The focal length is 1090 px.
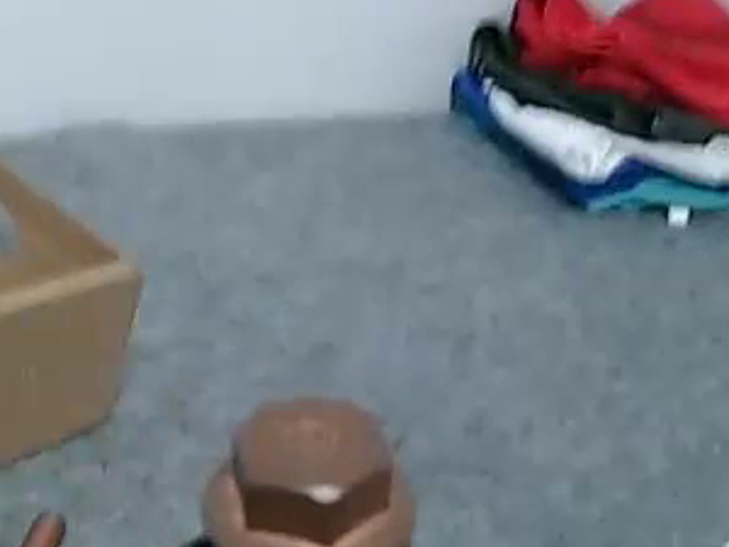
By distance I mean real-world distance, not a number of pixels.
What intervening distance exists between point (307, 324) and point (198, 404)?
8.3cm

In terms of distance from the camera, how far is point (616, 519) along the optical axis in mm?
424

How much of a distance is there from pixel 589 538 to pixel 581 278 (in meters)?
0.21

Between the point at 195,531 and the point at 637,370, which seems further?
the point at 637,370

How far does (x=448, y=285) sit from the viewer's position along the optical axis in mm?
546

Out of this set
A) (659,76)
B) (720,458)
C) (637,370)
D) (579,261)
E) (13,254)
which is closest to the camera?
(13,254)

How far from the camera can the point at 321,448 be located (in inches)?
4.14

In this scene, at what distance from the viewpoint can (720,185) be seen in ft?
2.33

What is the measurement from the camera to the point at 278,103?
26.13 inches

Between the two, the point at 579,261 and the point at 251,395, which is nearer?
the point at 251,395

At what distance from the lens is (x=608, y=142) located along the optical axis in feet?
2.15

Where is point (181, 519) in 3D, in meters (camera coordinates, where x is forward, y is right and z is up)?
(0.358, -0.061, -0.081)

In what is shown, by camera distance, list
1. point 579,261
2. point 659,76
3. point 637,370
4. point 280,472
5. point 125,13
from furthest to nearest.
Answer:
point 659,76 → point 579,261 → point 125,13 → point 637,370 → point 280,472

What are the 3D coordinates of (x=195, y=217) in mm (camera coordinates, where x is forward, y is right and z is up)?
(534, -82, 27)

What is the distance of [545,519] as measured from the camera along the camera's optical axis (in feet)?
1.35

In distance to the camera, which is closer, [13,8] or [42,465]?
[42,465]

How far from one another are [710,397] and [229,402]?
0.24m

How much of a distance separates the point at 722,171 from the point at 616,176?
75 mm

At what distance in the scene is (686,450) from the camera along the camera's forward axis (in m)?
0.48

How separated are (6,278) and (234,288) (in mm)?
110

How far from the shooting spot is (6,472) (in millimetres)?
354

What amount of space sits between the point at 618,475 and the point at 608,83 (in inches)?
12.26

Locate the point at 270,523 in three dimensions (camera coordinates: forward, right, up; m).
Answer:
(0.104, -0.009, -0.024)
